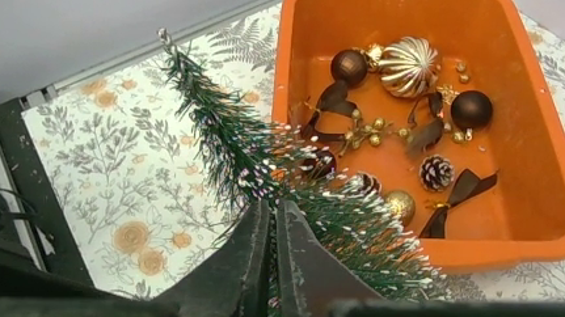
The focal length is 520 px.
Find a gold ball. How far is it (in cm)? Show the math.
Location: (397, 199)
Edge pixels: (389, 193), (412, 216)
Size in the image = sqrt((412 - 389)^2 + (216 - 193)^2) = 33 px
Real size ≈ 3.3 cm
Distance from the camera = focal length * real size / size in the image = 520 * 3.3 / 33 = 52.0 cm
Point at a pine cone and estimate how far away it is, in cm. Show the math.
Location: (435, 169)
Edge pixels: (420, 172), (454, 172)
Size in the image = 454 - 420 = 34 px
Real size ≈ 3.6 cm
Distance from the camera = focal length * real size / size in the image = 520 * 3.6 / 34 = 55.1 cm
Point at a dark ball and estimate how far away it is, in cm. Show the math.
Location: (348, 66)
Edge pixels: (333, 58), (366, 75)
Size in the image = sqrt((366 - 333)^2 + (75 - 58)^2) = 37 px
Real size ≈ 4.7 cm
Distance from the camera = focal length * real size / size in the image = 520 * 4.7 / 37 = 66.1 cm
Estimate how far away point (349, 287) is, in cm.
8.5
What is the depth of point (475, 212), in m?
0.559
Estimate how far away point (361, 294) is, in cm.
8.2
